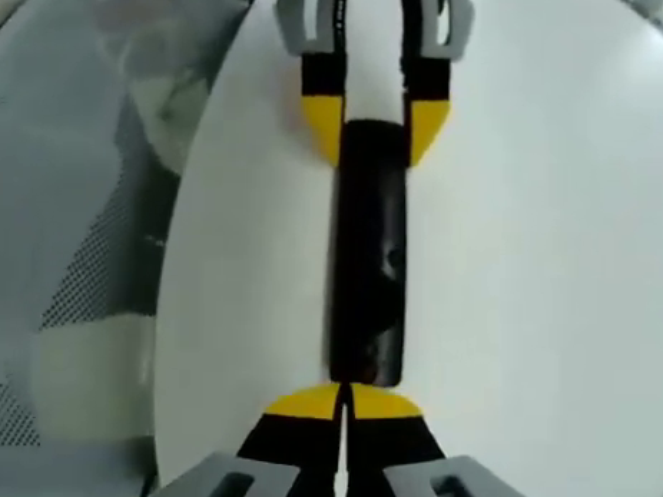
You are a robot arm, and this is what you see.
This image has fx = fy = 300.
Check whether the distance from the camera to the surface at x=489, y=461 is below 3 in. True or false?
False
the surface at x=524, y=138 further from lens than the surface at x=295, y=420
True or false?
True
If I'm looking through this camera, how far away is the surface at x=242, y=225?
6.8 in from the camera.
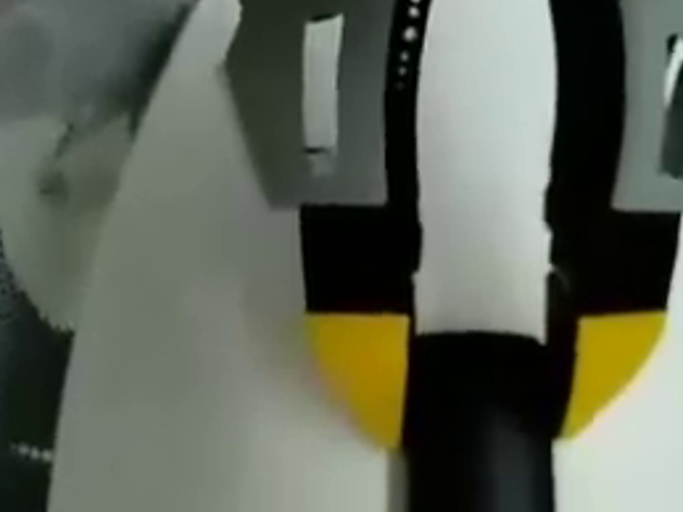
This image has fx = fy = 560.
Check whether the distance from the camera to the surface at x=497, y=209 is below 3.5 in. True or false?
False
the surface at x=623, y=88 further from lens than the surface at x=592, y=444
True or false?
False
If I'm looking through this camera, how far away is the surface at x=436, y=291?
6.3 in from the camera.
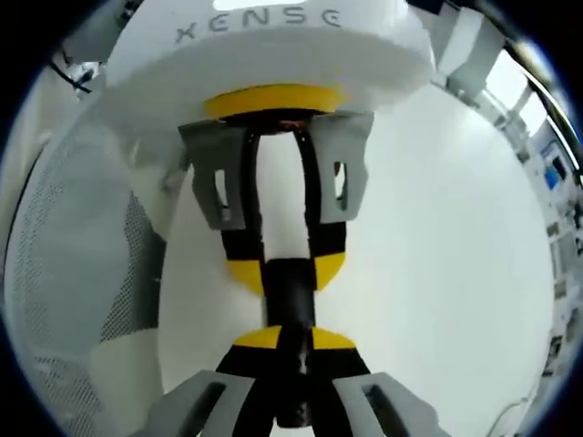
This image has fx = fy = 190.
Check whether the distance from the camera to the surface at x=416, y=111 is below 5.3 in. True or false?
False
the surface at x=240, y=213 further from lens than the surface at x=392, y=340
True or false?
False
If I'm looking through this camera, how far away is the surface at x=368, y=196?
7.6 in from the camera.
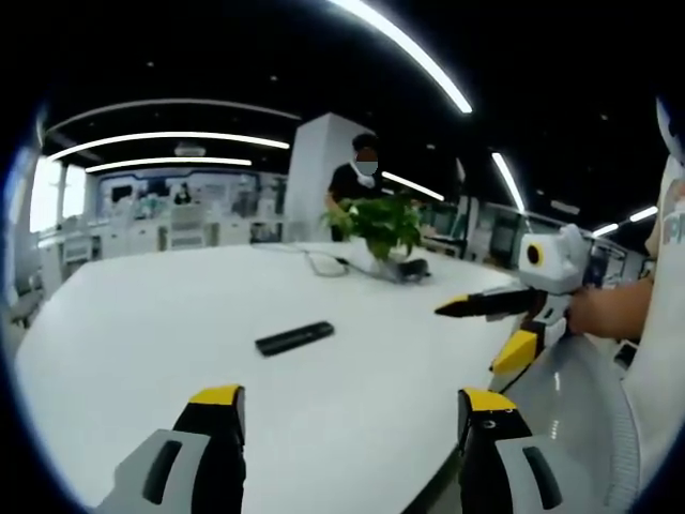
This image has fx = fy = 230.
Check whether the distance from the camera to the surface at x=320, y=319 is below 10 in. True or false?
False
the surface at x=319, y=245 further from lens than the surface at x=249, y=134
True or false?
False
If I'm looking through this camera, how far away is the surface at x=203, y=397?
2.8 in from the camera.
